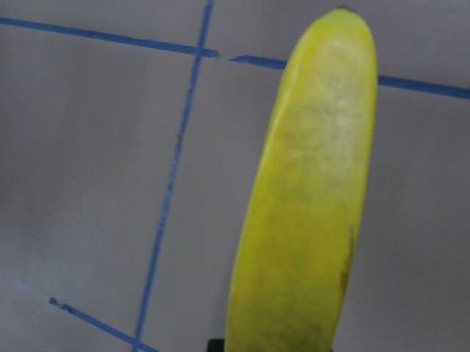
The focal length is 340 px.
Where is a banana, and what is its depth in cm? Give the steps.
Location: (294, 260)
Edge pixels: (258, 173), (364, 197)
Size in pixels = √((364 − 258)² + (197 − 173)²) = 109 px
True size ≈ 3.8 cm
Depth = focal length × true size / size in pixels = 340 × 3.8 / 109 = 11.9 cm
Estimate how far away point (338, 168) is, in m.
0.115
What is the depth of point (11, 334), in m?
0.540
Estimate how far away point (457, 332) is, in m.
0.333
